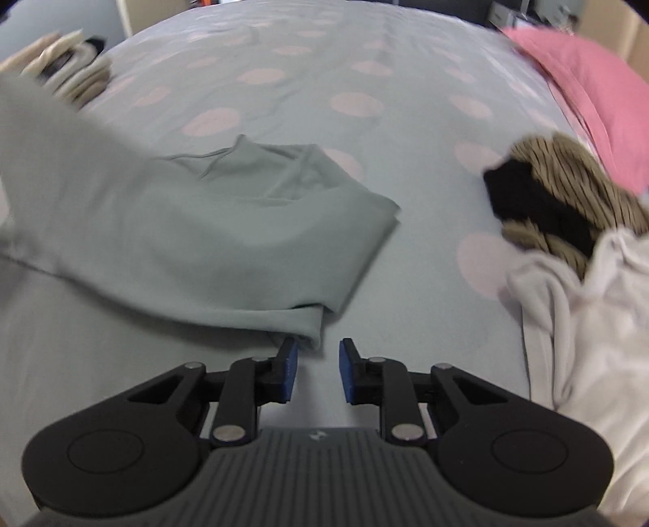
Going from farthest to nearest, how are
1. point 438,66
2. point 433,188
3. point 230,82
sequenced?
1. point 438,66
2. point 230,82
3. point 433,188

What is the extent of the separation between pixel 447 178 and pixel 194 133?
289 mm

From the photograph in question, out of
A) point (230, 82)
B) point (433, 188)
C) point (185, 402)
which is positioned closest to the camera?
point (185, 402)

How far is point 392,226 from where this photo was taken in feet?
0.789

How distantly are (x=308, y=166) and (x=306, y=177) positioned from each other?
0.013m

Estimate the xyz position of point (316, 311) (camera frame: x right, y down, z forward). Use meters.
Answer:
(-0.001, 0.023, 0.191)

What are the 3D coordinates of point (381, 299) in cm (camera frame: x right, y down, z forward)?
(4.4, 1.8, 20.9)

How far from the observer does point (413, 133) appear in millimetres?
318

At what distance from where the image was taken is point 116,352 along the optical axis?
183 mm

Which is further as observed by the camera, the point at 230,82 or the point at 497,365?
the point at 230,82

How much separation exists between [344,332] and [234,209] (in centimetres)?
11.5

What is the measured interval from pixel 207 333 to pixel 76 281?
141mm

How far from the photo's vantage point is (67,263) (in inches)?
7.91

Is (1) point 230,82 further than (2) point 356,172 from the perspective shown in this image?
Yes

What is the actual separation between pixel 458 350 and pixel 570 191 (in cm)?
23.7

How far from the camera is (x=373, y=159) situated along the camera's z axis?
0.290 meters

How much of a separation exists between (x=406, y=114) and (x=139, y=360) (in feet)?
1.288

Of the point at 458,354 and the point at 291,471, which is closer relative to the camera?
the point at 291,471

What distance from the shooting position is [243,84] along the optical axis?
15.16 inches

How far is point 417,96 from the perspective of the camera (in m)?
0.374

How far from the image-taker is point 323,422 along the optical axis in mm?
167

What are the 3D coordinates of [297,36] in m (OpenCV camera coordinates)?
(-0.048, -0.531, 0.527)

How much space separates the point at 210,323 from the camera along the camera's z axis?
172 millimetres
